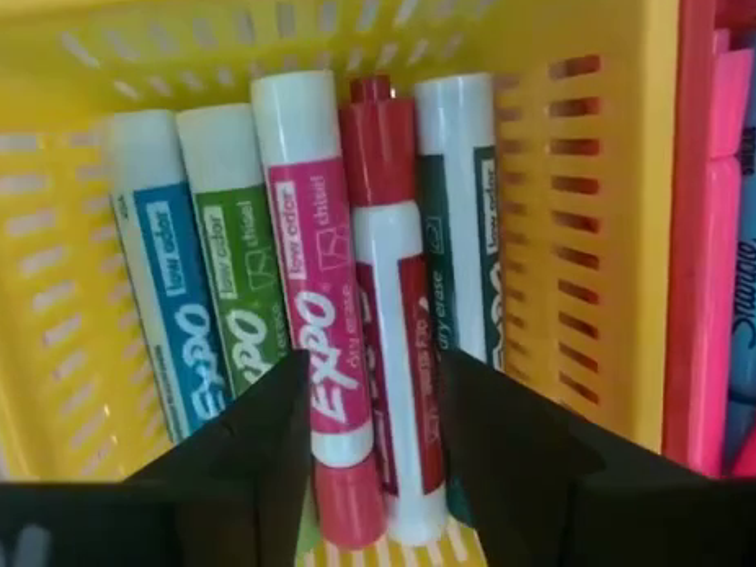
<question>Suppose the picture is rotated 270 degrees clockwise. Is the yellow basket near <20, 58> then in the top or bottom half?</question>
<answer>Bottom.</answer>
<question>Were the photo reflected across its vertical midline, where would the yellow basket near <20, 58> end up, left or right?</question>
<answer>Right.</answer>
